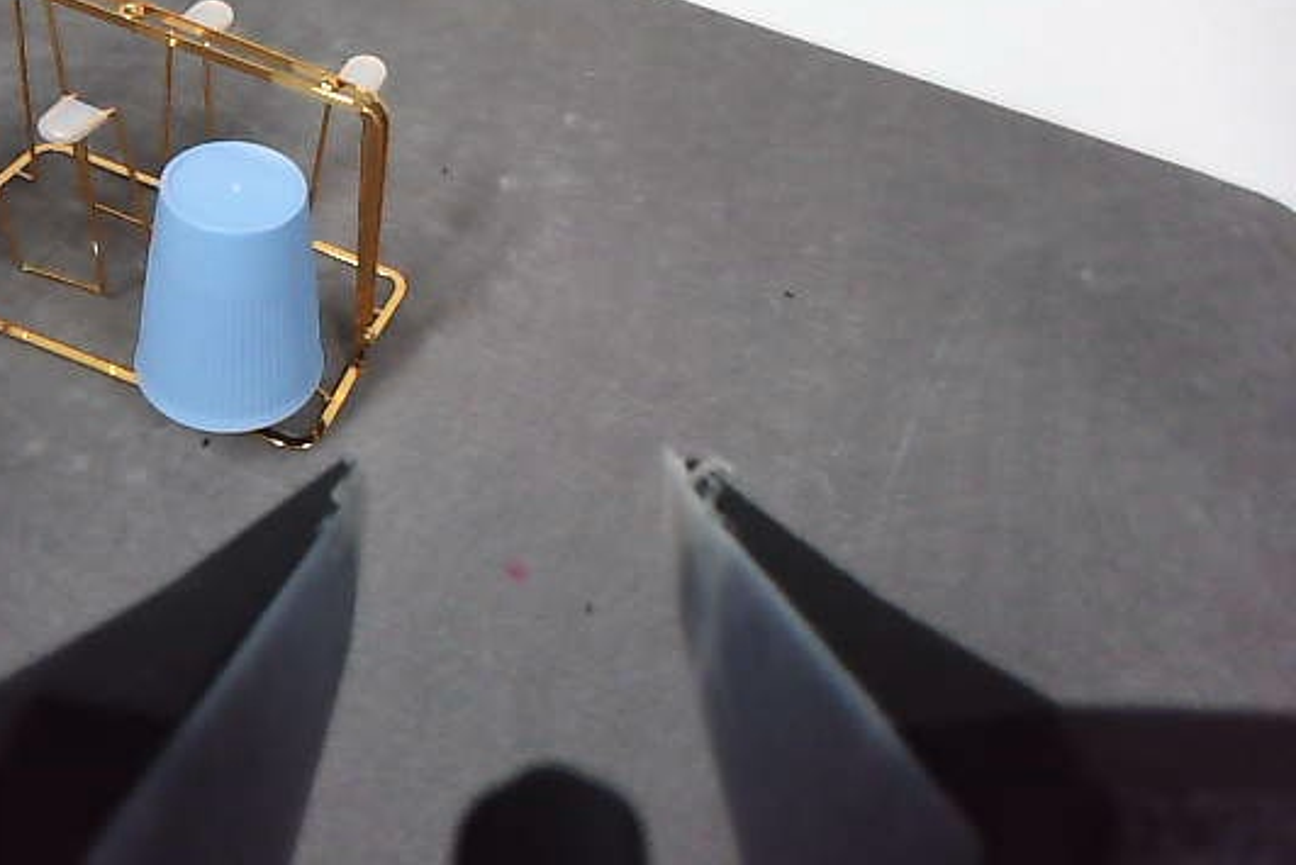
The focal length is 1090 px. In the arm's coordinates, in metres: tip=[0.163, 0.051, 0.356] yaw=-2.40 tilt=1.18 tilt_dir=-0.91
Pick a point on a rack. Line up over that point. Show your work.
Rack: pixel (152, 10)
Where the gripper would land: below the picture
Gap right in the picture ≈ -0.128 m
Gap up in the picture ≈ 0.329 m
Picture right, in the arm's axes = (cos(yaw), sin(yaw)) = (cos(-2.40), sin(-2.40)) = (-0.737, -0.675)
Picture up, in the arm's axes = (-sin(yaw), cos(yaw)) = (0.675, -0.737)
Move = gap right × picture right + gap up × picture up = -0.128 × (-0.737, -0.675) + 0.329 × (0.675, -0.737) = (0.316, -0.156) m
New position = tip + move = (0.163, 0.051) + (0.316, -0.156) = (0.479, -0.105) m
Length of the move = √(0.316² + (-0.156)²) = 0.352 m
Lined up already (within 0.02 m)? 0.352 ≥ 0.02, so no
